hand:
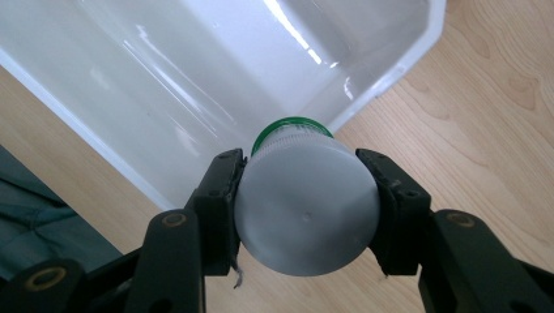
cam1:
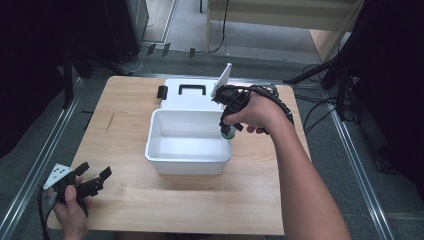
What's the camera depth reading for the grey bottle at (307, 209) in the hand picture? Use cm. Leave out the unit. 8.0
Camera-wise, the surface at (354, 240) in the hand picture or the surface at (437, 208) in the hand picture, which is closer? surface at (354, 240) in the hand picture
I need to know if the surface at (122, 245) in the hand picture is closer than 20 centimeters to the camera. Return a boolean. false
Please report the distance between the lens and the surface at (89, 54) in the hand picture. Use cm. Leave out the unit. 21.9
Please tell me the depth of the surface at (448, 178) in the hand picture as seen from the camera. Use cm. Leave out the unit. 28.0
